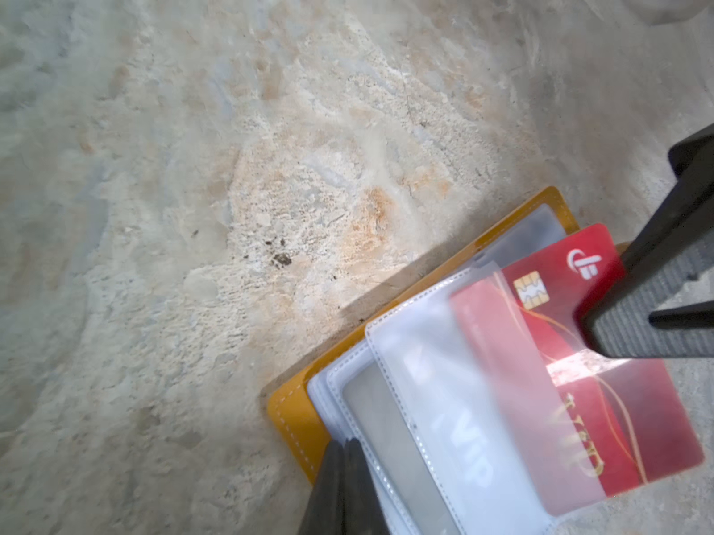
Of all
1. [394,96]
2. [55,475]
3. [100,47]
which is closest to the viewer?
[55,475]

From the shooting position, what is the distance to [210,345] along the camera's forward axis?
9.3 centimetres

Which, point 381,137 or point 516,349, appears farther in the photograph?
point 381,137

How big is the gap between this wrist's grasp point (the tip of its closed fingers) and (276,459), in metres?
0.020

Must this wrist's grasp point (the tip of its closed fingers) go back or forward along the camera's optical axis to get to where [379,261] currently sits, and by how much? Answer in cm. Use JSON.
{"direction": "forward", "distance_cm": 2.9}

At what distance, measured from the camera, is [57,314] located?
81mm

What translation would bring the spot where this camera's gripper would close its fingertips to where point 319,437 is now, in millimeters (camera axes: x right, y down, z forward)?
(-7, -4, 3)

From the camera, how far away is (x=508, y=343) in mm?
109

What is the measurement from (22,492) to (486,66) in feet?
0.774

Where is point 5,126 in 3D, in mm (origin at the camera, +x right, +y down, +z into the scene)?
(-106, -40, 87)

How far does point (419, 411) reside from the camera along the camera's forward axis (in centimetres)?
10.2

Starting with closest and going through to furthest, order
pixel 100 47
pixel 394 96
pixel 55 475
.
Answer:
pixel 55 475, pixel 100 47, pixel 394 96

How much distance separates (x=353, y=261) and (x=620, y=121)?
0.643ft

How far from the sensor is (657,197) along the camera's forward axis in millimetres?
192

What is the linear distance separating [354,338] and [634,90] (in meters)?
0.241

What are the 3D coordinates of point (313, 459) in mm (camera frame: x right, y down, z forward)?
(-14, 58, 93)

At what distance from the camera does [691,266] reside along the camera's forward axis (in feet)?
0.302

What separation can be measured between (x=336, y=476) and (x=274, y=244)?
7.1 cm

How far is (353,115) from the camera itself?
0.427 feet

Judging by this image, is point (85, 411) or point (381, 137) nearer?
point (85, 411)

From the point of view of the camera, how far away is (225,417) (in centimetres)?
9.0

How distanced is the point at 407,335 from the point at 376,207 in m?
0.050

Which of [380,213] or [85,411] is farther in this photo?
[380,213]

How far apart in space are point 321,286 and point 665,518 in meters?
0.192

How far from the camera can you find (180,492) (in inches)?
3.22

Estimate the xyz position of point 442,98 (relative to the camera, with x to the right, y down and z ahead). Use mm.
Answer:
(40, -75, 149)

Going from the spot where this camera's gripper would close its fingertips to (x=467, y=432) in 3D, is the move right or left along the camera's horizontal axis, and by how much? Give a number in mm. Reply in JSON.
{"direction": "right", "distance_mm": 44}
